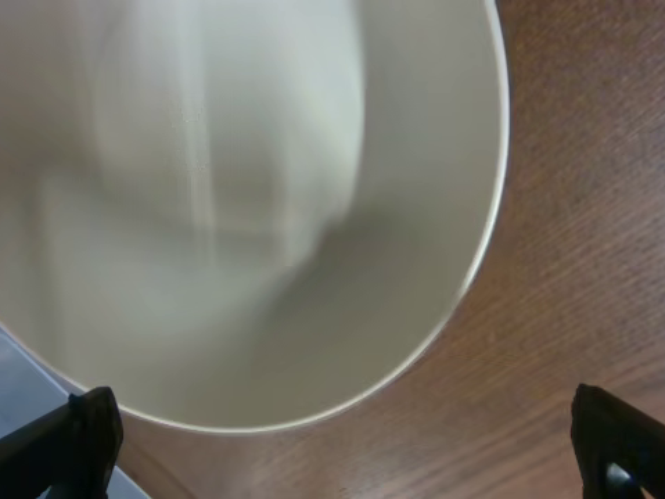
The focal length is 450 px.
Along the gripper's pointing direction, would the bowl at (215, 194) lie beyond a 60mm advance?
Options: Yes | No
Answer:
Yes
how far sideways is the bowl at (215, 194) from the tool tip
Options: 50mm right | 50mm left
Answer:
50mm left
